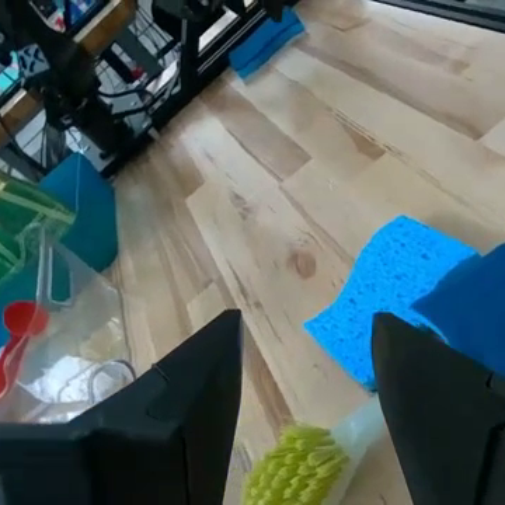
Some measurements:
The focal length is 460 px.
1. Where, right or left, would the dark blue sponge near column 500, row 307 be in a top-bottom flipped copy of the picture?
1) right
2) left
1
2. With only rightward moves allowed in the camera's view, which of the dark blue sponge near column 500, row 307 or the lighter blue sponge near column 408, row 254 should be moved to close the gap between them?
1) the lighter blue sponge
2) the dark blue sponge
1
